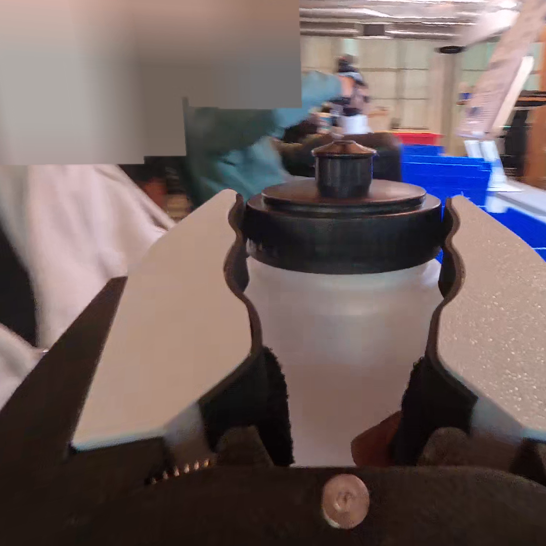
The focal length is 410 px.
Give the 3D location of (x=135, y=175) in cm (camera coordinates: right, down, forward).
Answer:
(-64.7, -50.1, 210.6)

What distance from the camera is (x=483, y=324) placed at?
0.076 metres

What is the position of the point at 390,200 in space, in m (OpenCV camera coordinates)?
(0.035, -0.021, 0.112)

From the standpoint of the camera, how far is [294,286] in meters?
0.144

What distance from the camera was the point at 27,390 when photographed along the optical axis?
78 millimetres

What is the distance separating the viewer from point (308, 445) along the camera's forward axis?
11.63 inches

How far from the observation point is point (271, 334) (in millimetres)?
205

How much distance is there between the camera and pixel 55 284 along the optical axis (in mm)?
287

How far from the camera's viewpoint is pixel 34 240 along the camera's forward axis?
0.292m

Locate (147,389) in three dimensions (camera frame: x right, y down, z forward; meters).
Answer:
(-0.019, 0.018, 0.075)

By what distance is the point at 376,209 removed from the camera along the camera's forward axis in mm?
111

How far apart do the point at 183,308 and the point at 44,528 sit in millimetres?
38

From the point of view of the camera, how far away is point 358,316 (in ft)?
0.517
